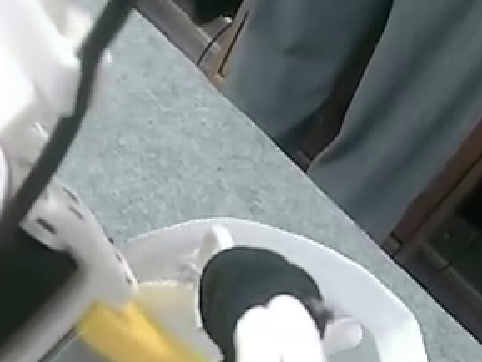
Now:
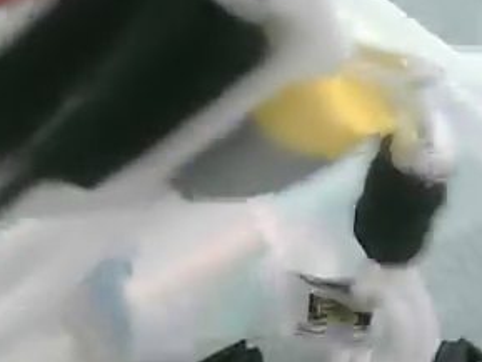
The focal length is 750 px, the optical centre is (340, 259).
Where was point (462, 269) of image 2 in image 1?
out of view
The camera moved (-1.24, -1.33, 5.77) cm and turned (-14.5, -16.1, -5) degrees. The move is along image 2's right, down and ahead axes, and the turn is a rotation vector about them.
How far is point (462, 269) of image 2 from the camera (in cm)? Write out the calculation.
Match in image 1: out of view, so can't triangulate
Depth ≈ 36.2 cm
